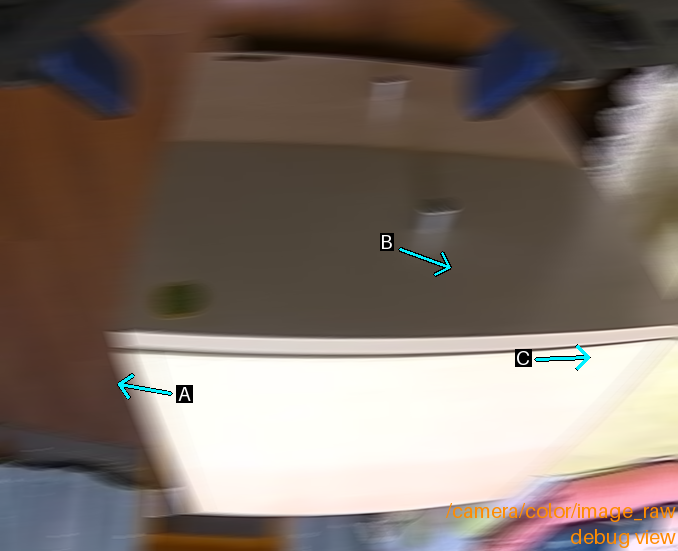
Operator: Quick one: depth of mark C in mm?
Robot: 357
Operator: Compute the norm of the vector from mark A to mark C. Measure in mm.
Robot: 1221
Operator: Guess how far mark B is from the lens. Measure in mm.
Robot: 370
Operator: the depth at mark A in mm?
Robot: 1282
